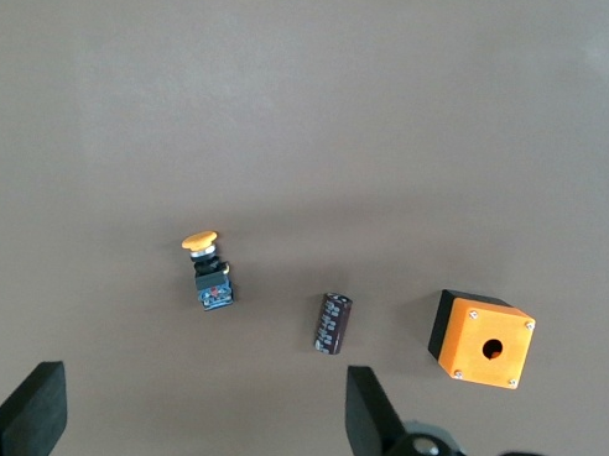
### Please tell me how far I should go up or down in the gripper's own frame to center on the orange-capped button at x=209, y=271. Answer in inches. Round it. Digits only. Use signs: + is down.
+2

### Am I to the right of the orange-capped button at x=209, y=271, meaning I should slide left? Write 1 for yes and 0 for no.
1

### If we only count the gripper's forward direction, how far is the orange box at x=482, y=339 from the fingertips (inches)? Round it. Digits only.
12

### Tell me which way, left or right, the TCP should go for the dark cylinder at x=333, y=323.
right

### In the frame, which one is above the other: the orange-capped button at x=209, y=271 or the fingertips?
the orange-capped button at x=209, y=271

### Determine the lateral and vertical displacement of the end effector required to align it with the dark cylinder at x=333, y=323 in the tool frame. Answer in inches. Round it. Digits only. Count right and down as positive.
[+4, +4]

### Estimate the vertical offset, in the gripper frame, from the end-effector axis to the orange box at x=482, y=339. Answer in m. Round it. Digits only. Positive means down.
+0.11

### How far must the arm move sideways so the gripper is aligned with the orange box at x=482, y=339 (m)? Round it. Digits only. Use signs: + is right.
+0.26

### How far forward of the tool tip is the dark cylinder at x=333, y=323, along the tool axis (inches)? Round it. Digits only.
13

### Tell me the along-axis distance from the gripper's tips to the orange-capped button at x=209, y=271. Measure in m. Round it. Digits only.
0.34

